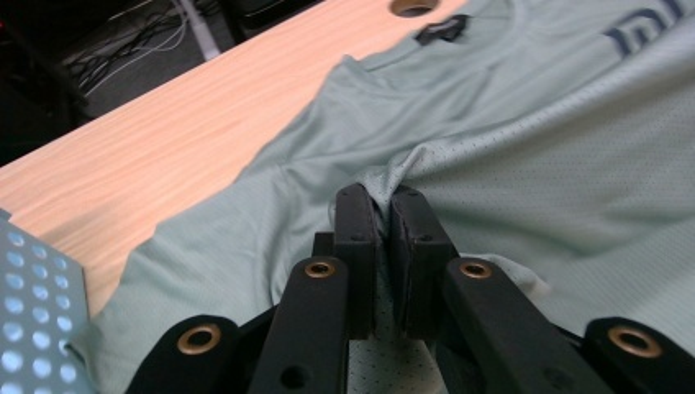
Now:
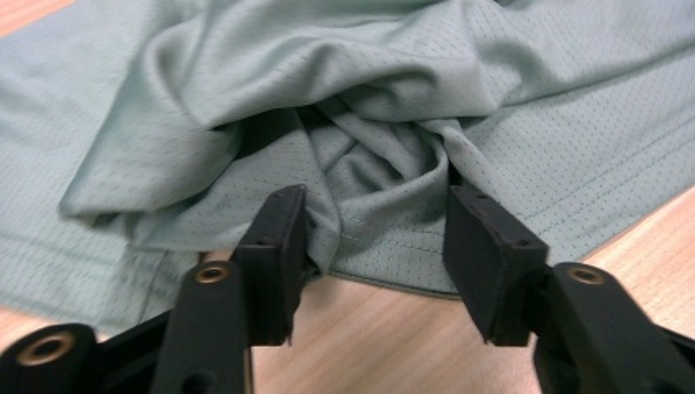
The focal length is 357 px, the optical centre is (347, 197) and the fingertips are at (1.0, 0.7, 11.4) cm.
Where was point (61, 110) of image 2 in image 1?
[214, 278]
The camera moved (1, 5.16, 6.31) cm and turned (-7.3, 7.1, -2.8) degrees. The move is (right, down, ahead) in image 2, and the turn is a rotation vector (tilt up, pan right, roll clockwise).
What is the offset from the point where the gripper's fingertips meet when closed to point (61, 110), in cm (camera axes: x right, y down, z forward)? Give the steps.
Match in image 1: (214, 278)
Lens distortion: small
Without the rotation = (214, 278) rotated by (7.3, -7.1, 2.8) degrees = (161, 227)
Disparity in y = 227 - 110 = 117 px
Pixels from centre = 227 - 197 = 30 px
Depth = (focal length * move down - pixels from centre * move ahead) / disparity = (357 * 5.16 - 30 * 6.31) / 117 = (1842.12 - 189.3) / 117 = 1652.82 / 117 = 14.1 cm
Right of the camera = (x - centre x) * depth / focal length = (61 - 347) * 14.1 / 357 = -11.3 cm
Down from the camera = (y - centre y) * depth / focal length = (110 - 197) * 14.1 / 357 = -3.4 cm
From the fingertips = (right, down, depth) - fingertips = (-11.3, -3.4, 14.1) - (1.0, 0.7, 11.4) = (-12.3, -4.1, 2.7) cm
Between the fingers? no
